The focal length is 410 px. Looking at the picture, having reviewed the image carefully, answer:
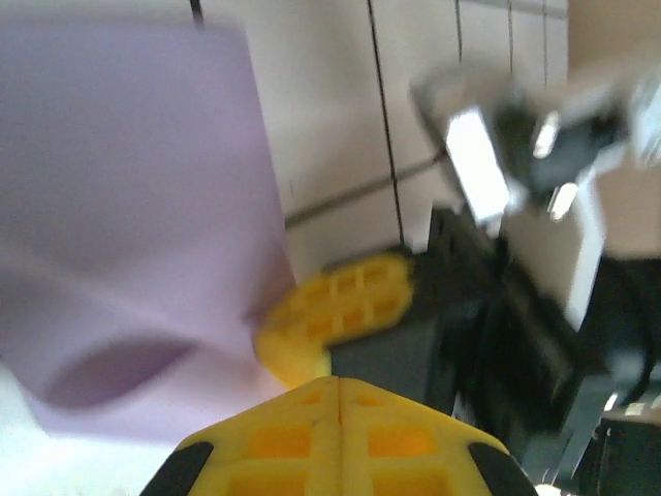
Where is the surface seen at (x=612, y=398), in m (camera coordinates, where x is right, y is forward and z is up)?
(0.096, 0.137, -0.050)

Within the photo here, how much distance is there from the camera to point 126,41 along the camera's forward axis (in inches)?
4.66

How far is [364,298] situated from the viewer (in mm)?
146

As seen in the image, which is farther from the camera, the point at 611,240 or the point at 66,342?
the point at 611,240

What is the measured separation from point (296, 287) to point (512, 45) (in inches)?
12.14

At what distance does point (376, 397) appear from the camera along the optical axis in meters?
0.080

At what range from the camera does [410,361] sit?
13.0 centimetres

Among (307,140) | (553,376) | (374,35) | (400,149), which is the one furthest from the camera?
(400,149)

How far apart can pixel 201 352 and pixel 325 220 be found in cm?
7.9

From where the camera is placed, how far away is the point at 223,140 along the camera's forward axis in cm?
14.5

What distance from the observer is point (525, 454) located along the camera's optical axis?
116mm

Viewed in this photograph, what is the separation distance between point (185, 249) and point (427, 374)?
0.090 m

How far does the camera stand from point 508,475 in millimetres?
56

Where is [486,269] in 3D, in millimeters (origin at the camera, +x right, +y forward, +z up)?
(55, 140, -6)

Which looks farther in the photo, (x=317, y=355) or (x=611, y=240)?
(x=611, y=240)

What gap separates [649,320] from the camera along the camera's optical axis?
0.136 metres

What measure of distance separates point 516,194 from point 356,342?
64mm
